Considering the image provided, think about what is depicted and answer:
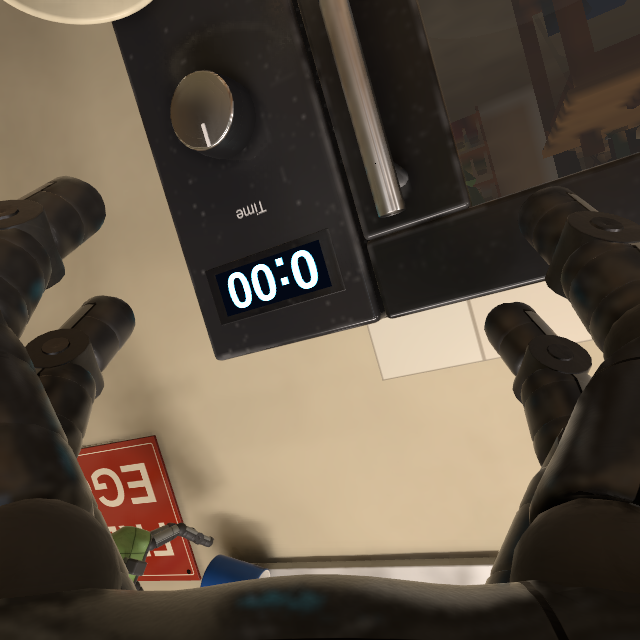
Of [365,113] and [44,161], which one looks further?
[44,161]

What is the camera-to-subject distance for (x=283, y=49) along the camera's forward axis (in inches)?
9.34

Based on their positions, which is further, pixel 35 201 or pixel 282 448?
pixel 282 448

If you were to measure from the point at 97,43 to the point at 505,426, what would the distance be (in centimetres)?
90.1

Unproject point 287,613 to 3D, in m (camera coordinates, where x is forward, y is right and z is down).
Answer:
(0.033, -0.002, 0.021)

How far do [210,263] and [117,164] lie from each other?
0.655m

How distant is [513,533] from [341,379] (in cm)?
63.5

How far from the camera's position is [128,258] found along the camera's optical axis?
0.836 m

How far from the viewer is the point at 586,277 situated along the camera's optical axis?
0.303 feet

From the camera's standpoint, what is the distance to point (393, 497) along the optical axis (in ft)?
2.362

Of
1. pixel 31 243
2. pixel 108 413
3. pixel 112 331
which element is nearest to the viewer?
pixel 31 243

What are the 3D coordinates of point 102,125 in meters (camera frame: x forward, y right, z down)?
(0.808, -0.383, -0.342)

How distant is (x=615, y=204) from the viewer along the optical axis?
19.5 cm

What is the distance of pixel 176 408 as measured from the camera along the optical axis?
0.854 metres

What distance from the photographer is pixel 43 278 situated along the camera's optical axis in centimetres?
9.5

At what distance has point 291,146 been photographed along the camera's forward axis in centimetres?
24.4

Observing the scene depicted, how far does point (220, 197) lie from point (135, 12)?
102mm

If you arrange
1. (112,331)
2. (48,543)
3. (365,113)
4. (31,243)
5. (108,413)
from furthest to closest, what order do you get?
(108,413) > (365,113) > (112,331) > (31,243) > (48,543)

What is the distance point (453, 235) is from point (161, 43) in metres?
0.199

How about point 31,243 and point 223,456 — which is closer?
point 31,243

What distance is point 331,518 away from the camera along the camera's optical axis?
0.769 m

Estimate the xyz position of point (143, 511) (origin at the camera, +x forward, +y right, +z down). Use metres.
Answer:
(0.922, -0.355, 0.385)

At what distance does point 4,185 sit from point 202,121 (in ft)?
2.986
